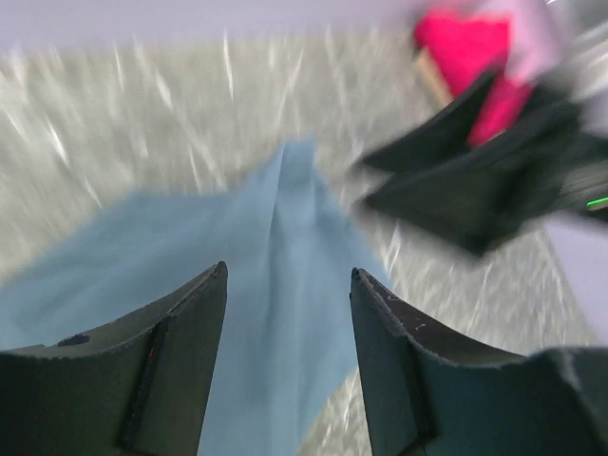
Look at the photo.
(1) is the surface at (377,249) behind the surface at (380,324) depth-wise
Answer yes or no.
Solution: Yes.
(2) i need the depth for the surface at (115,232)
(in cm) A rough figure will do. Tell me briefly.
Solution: 28 cm from the camera.
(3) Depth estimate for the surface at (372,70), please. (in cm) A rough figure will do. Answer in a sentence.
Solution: That's 50 cm.
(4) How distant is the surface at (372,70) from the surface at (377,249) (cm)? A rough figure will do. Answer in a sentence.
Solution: I'd say 25 cm.
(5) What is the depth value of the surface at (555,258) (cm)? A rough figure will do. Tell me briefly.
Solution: 66 cm or so.
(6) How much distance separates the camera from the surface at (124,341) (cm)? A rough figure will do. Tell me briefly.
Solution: Looks like 7 cm.
